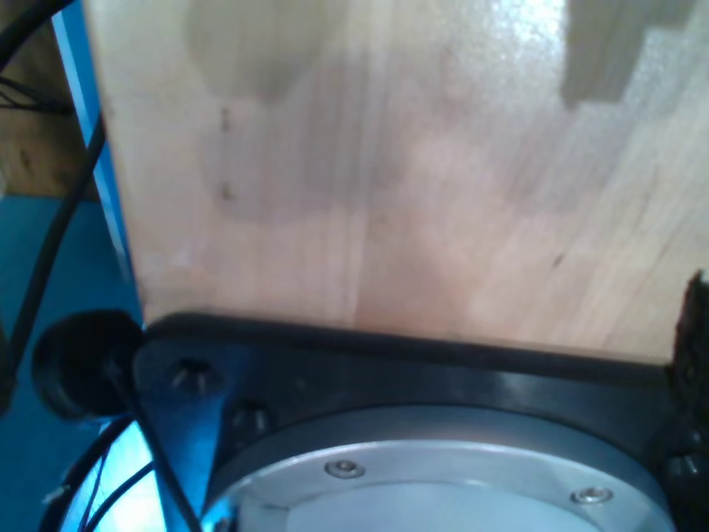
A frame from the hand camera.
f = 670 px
[request] Give me the range from the camera to the spot at pixel (x=666, y=61).
[reply] 9.3 cm
[request] Give me the range from the camera to the wooden tabletop @ (x=388, y=166).
[reply] 10.8 cm
[request] Give me the range from the camera to the spot at pixel (x=270, y=340).
[reply] 13.4 cm
[request] Give me the range from the camera to the spot at pixel (x=589, y=378).
[reply] 13.4 cm
[request] Give me the range from the camera to the spot at pixel (x=95, y=285).
[reply] 119.4 cm
